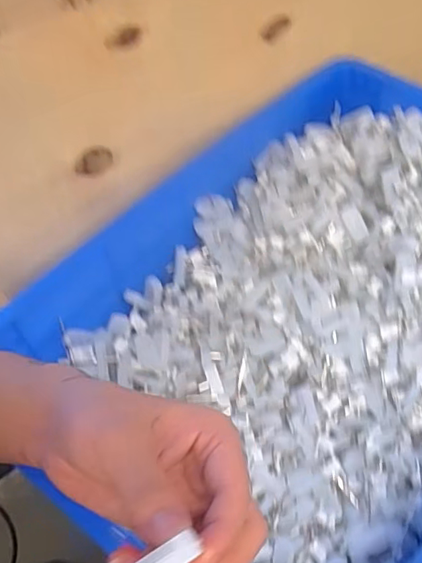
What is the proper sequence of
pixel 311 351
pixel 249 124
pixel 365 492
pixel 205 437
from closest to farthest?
pixel 205 437 < pixel 365 492 < pixel 311 351 < pixel 249 124

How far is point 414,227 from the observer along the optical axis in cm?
55.0

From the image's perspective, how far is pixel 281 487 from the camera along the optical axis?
0.514m

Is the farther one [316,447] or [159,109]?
[159,109]

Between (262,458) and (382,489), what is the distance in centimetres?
12.9

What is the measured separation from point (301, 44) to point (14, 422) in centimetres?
53.0

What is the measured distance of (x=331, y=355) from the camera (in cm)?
56.9

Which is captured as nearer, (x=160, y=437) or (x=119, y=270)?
(x=160, y=437)

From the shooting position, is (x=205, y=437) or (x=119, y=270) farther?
(x=119, y=270)

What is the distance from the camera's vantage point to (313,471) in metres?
0.513

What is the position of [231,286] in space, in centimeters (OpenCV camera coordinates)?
(2.7, 1.0, 61.8)

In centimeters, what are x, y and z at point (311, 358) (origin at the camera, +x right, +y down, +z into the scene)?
(11.1, 8.5, 56.5)

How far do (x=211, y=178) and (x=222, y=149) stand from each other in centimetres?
3.6

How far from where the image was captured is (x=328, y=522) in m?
0.486

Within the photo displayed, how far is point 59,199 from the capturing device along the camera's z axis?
22.40 inches

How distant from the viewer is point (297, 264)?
0.594m

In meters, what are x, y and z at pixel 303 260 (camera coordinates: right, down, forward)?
(0.105, -0.019, 0.592)

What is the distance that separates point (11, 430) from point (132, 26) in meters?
0.372

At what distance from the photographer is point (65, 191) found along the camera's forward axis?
570mm

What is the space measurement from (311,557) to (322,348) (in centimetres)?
21.9

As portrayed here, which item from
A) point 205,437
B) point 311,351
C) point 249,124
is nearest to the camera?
point 205,437

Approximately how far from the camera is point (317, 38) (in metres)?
0.657

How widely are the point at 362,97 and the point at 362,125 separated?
70mm
